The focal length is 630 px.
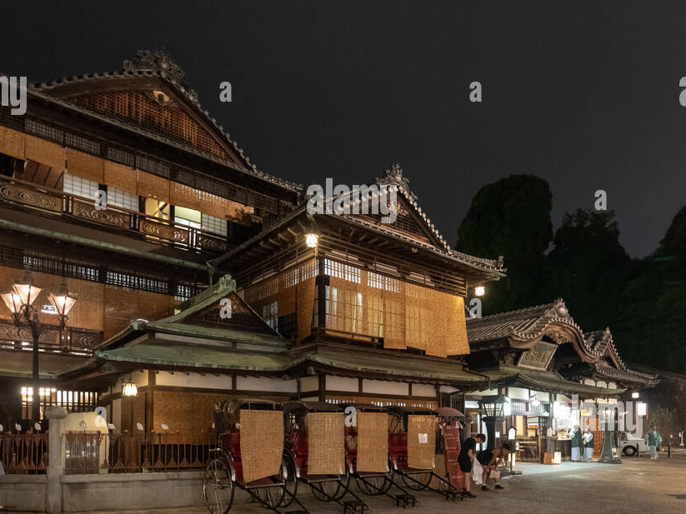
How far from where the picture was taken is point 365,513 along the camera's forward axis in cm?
1475

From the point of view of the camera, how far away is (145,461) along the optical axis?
1532 centimetres

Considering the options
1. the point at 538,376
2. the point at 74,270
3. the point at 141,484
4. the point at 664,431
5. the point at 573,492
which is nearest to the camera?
the point at 141,484

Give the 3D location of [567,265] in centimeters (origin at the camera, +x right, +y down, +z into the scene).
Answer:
(2083, 76, 5791)

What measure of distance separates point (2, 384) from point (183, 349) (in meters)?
7.03

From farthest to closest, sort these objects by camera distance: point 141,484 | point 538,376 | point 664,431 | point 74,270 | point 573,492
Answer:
point 664,431, point 538,376, point 74,270, point 573,492, point 141,484

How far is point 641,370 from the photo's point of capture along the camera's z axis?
4819 cm

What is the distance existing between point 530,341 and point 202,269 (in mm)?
16581

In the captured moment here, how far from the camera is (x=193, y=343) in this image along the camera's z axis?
20.2m

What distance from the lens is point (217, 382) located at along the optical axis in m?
19.8

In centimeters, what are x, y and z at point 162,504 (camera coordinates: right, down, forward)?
(-429, 587, 1510)

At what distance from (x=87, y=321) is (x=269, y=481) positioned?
12442 millimetres

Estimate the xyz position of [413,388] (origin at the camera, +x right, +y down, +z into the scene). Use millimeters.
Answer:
(2714, 5080, 24320)

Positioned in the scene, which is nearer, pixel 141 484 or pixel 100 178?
pixel 141 484

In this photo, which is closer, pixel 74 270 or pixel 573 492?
pixel 573 492

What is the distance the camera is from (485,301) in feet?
199

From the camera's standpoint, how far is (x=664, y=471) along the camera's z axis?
27279 millimetres

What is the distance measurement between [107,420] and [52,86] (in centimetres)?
1252

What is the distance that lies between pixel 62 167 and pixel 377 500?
1667 cm

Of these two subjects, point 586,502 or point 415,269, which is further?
point 415,269

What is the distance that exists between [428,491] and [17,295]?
46.3ft

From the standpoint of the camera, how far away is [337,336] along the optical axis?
851 inches

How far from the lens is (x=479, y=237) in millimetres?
60878
